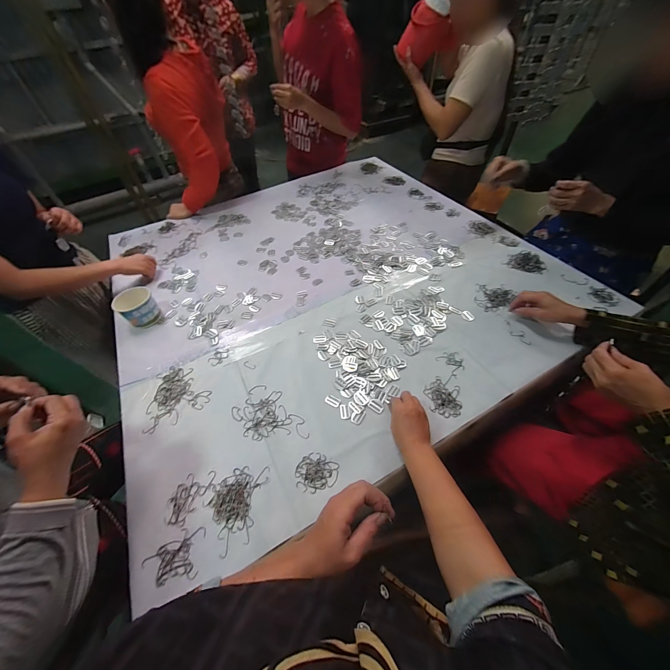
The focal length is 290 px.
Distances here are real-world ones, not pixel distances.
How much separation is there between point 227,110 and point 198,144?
1007mm

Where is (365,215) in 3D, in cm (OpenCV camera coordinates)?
(11.9, -46.2, 111.0)

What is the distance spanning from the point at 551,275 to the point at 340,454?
2.593 ft

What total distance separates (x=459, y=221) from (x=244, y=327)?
837 mm

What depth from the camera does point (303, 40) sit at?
1116mm

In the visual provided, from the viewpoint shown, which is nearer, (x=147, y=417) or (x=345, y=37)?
(x=147, y=417)

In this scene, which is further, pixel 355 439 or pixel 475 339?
pixel 475 339

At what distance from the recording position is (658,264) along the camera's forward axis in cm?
105.9

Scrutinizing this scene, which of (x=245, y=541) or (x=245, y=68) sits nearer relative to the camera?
(x=245, y=541)

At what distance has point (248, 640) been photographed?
234 millimetres

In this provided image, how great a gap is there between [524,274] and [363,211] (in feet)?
2.01

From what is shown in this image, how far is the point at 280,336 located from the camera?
0.74 meters

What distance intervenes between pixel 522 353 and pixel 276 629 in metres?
0.67

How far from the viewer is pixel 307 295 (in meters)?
0.84

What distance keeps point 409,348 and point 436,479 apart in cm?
32.2

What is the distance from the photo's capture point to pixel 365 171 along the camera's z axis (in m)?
1.36

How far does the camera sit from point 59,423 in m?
0.39

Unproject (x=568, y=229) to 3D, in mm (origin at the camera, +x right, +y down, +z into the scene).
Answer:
(786, -354, 962)

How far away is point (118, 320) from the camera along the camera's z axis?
82.0 centimetres

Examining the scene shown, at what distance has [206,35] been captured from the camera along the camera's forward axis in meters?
1.67

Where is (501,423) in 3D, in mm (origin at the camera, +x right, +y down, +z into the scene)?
(368, 197, 634)

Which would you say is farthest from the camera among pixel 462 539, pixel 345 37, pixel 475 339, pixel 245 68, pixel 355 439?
pixel 245 68

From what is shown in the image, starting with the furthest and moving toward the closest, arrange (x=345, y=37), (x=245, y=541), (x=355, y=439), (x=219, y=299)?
(x=345, y=37)
(x=219, y=299)
(x=355, y=439)
(x=245, y=541)
